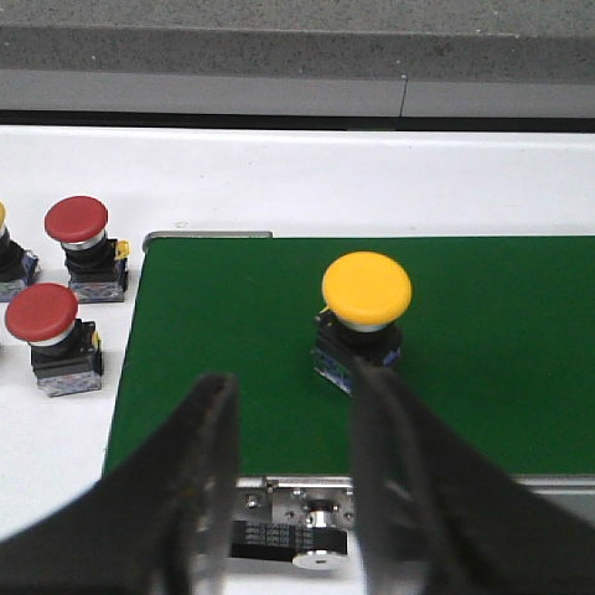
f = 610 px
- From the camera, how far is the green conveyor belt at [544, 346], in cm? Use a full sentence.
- The estimated depth of the green conveyor belt at [544, 346] from the camera is 32.6 cm.
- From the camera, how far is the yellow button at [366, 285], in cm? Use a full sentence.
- The estimated depth of the yellow button at [366, 285] from the camera is 26.9 cm.
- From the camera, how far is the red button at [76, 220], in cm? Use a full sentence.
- The estimated depth of the red button at [76, 220] from the camera is 37.3 cm.
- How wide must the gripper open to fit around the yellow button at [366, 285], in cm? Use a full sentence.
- The width across the yellow button at [366, 285] works out to 3.9 cm.
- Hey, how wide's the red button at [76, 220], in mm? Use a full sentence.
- Width-wise, the red button at [76, 220] comes in at 37 mm.
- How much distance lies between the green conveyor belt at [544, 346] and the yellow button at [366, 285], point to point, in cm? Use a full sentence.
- From the green conveyor belt at [544, 346] to the yellow button at [366, 285] it is 12.1 cm.
